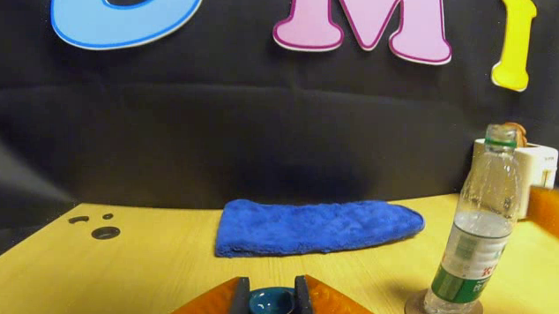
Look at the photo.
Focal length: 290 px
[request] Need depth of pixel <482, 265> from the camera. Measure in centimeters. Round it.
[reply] It's about 19 centimeters away.
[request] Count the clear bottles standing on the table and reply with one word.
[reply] One
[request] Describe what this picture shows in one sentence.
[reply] A gripper holds a dark teal object over a light wooden table with a folded blue cloth and a clear bottle on it, in front of a black backdrop decorated with colourful letters.
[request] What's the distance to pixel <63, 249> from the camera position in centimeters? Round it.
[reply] Roughly 34 centimeters.
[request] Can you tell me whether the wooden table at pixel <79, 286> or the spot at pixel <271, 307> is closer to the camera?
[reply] The spot at pixel <271, 307>, I think.
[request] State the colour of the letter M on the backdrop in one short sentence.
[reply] The letter M is pink.
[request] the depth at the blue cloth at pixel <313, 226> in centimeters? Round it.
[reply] 47 centimeters from the camera.
